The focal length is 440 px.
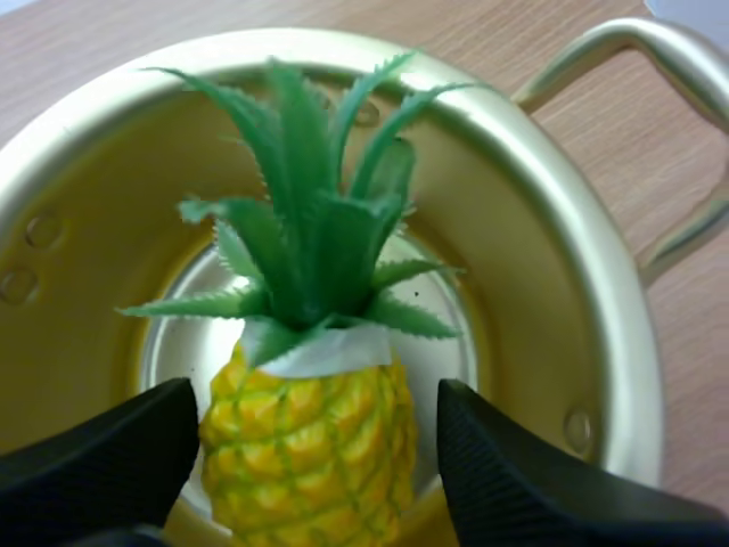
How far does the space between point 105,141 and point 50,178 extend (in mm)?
16

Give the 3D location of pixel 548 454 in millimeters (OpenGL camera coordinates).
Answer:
(31, -30, -74)

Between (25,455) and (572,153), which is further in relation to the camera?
(572,153)

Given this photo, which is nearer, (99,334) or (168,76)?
(168,76)

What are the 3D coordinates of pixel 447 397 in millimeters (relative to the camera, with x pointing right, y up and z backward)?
(20, -29, -108)

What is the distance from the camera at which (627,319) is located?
9.2 centimetres

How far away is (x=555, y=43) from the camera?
0.630 ft

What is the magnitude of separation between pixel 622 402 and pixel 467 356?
7.6 centimetres

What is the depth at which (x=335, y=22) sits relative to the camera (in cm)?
19.9

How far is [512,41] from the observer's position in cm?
19.3

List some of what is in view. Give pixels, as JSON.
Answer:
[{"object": "pot", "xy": [571, 285]}, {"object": "yellow pineapple", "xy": [308, 445]}]

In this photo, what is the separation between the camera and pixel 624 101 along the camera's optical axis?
0.607ft

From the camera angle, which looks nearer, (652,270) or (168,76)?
(168,76)

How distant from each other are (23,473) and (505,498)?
7.3 cm

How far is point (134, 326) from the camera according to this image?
16.4 centimetres

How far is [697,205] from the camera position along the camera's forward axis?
0.174 meters

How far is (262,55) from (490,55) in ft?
0.399

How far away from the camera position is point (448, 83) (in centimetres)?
10.6
